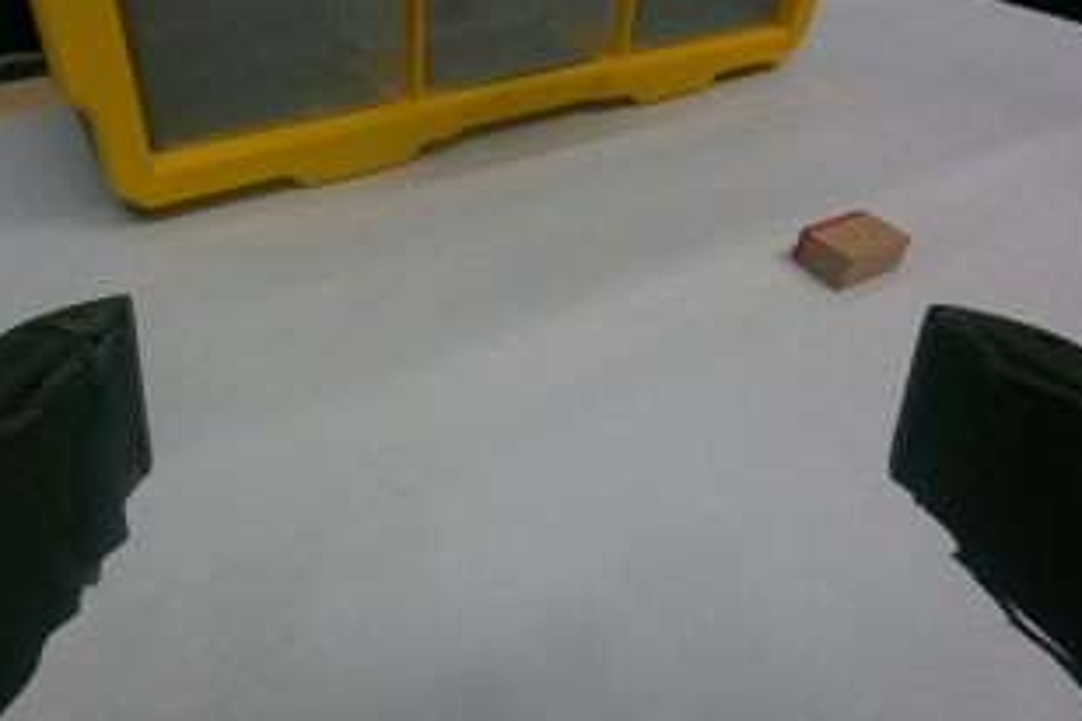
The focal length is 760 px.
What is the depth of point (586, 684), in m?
0.172
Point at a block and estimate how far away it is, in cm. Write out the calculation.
Position in the image: (856, 250)
Opposite edges: (804, 227), (888, 270)
Span in pixels = √((888 - 804)² + (270 - 227)²) = 94 px
True span ≈ 3.7 cm
Distance = focal length × true span / span in pixels = 760 × 3.7 / 94 = 29.9 cm
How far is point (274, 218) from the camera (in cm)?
31.7
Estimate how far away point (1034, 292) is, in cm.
29.1
